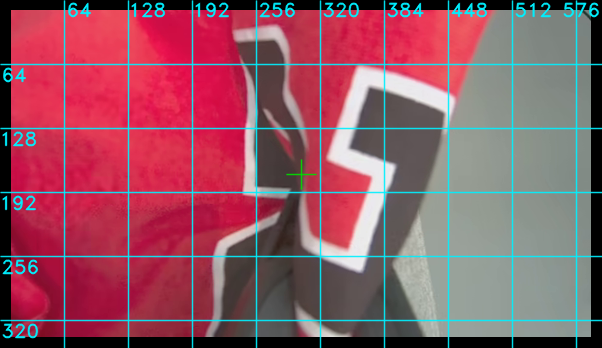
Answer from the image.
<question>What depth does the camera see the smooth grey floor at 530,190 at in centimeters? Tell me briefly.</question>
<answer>Roughly 89.1cm.</answer>
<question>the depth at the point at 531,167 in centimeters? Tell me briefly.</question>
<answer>About 90.0cm from the camera.</answer>
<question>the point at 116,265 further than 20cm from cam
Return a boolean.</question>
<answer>False</answer>
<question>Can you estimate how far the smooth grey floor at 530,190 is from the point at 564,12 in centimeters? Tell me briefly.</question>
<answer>47.1cm or so.</answer>
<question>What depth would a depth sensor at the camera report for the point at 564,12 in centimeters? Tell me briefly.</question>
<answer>Depth: 99.3cm.</answer>
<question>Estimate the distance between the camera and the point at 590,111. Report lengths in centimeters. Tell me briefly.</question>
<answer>About 98.4cm from the camera.</answer>
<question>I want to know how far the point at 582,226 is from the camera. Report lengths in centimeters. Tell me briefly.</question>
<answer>Somewhere near 93.0cm.</answer>
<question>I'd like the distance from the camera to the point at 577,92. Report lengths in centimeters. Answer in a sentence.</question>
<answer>It's about 97.9cm away.</answer>
